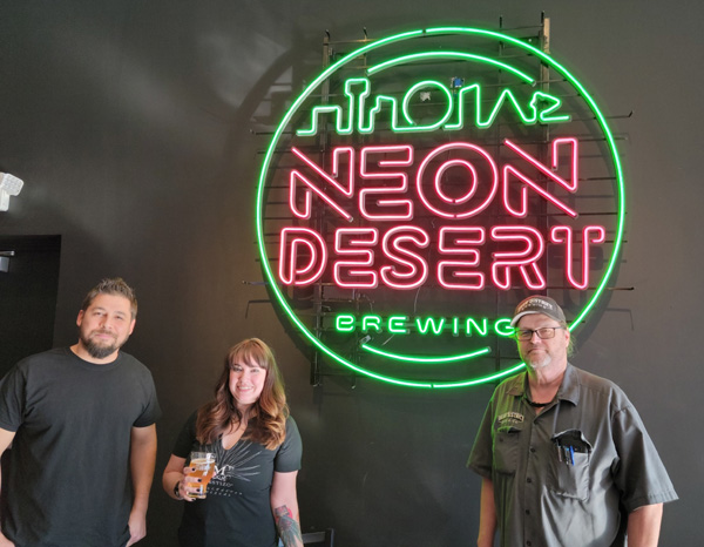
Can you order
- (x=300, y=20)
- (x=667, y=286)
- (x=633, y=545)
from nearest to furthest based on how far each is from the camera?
(x=633, y=545), (x=667, y=286), (x=300, y=20)

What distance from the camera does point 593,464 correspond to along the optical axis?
201 cm

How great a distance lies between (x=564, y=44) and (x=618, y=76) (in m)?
0.37

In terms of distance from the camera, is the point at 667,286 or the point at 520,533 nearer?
the point at 520,533

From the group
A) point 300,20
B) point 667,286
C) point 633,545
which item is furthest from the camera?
point 300,20

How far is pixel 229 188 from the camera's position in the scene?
350 cm

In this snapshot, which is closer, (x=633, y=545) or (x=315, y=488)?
(x=633, y=545)

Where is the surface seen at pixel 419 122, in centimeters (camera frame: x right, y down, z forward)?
(42, -93, 335)

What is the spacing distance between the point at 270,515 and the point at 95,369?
101 centimetres

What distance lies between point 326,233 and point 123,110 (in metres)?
1.70

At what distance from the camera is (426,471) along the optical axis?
122 inches

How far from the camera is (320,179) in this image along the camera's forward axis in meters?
3.32

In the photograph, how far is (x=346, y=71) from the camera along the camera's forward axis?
3408 mm

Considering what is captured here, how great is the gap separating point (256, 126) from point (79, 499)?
2.34 meters

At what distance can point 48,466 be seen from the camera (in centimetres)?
222

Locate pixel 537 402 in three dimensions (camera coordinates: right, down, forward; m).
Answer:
(0.75, 0.52, 2.19)

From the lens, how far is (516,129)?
3221 millimetres

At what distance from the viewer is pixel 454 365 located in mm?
3137

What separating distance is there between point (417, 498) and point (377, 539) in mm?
335

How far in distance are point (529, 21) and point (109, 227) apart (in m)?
2.99

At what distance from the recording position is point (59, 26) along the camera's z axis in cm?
386

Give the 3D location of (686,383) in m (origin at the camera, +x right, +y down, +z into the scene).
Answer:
(1.81, 0.59, 2.92)
